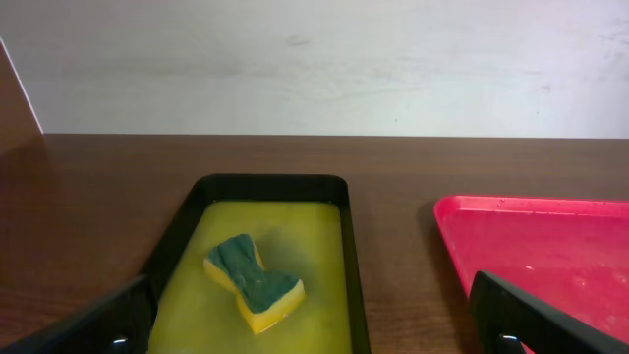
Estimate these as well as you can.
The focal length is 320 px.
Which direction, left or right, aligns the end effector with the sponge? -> left
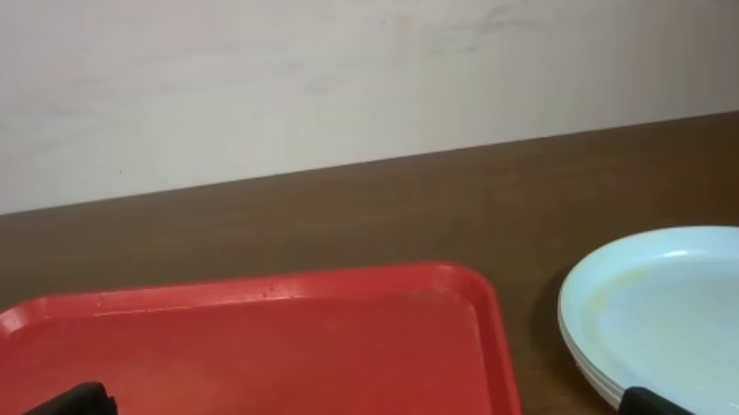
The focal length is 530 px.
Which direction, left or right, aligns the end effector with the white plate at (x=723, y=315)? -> right
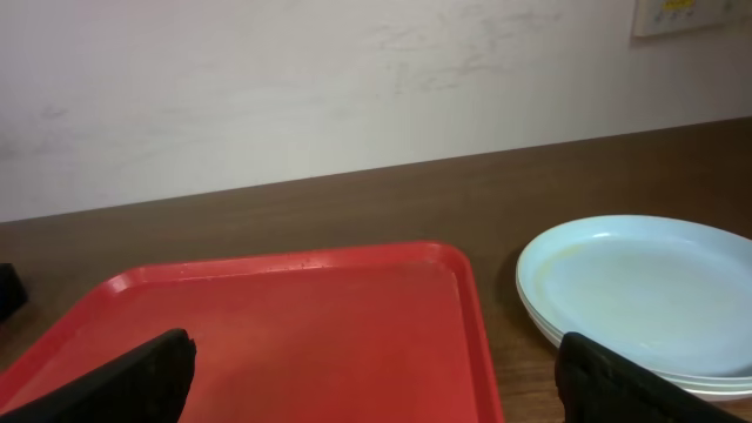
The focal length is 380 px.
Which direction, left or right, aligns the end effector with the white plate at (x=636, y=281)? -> right
